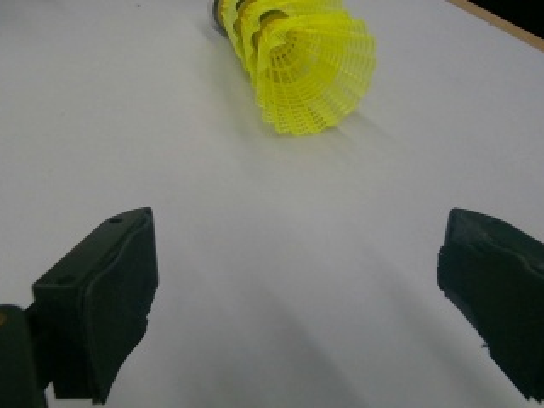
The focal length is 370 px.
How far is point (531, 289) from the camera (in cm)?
6.8
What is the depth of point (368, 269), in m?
0.152
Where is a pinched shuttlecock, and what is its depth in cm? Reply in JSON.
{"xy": [303, 46], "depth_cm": 21.2}
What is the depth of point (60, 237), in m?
0.141
